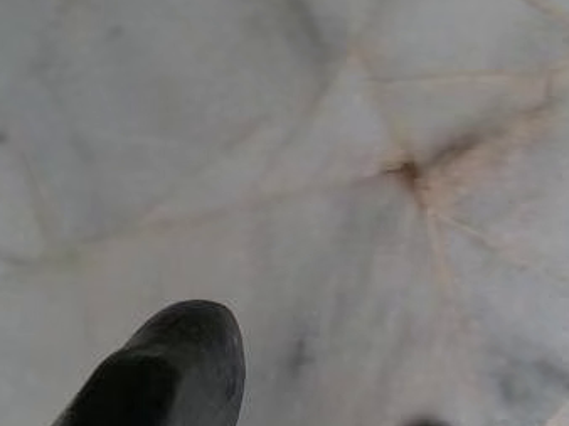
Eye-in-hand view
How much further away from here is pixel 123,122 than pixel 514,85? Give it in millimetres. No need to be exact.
Pixel 123,122 is 121 mm farther back.
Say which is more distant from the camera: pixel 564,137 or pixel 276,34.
Pixel 276,34 lies farther out.
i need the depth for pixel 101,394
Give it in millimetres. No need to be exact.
It's about 70 mm away.
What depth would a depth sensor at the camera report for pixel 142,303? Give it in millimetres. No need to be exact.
That's 721 mm.
